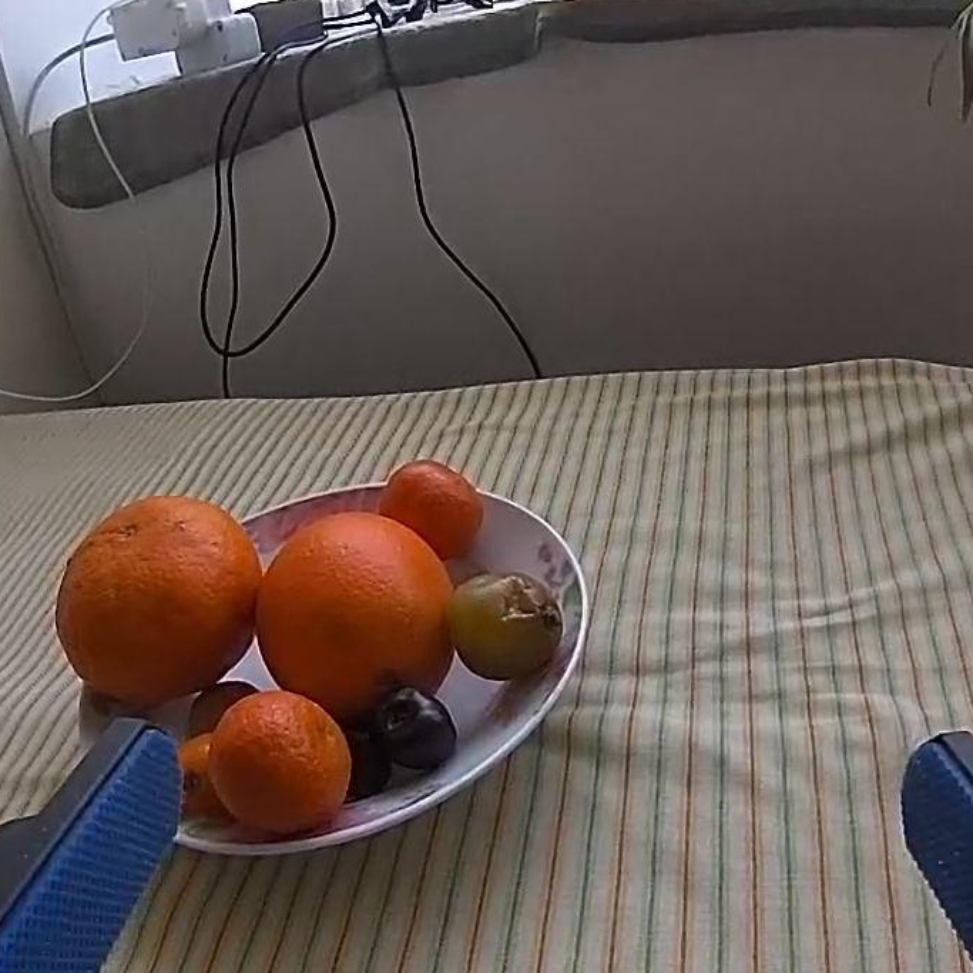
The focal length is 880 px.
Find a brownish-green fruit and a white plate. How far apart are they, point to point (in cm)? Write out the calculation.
Brownish-green fruit: pixel (500, 616), depth ~ 25.2 cm
White plate: pixel (493, 718), depth ~ 25.3 cm
Gap across the image ~ 3.1 cm
Depth gap = 25.3 - 25.2 = 0.1 cm
Straight-line distance = sqrt(gap across the image**2 + depth gap**2) = sqrt(3.1**2 + 0.1**2) = 3.1 cm
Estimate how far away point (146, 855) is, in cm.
9.6
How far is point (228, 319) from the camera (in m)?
0.64
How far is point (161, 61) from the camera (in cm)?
64.7
